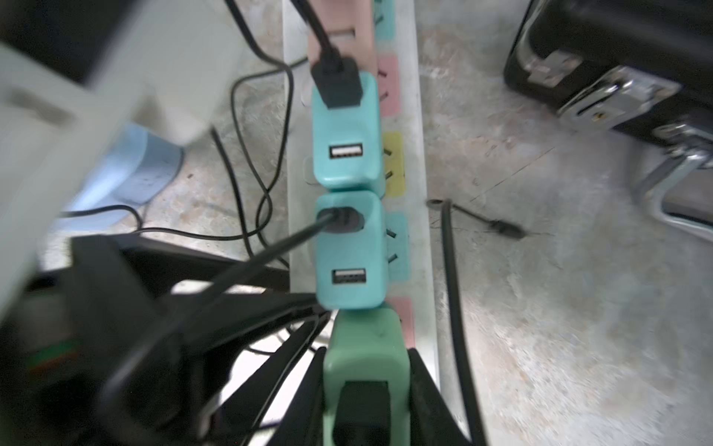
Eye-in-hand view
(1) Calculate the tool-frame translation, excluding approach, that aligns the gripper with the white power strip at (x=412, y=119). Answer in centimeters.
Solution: 2.6 right, 7.2 up
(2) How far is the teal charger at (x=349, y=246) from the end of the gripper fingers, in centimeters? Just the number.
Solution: 4.2
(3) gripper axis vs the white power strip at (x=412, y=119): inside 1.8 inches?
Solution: nope
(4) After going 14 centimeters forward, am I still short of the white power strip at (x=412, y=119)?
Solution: nope
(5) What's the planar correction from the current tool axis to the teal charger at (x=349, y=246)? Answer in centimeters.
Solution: 0.6 left, 3.9 up
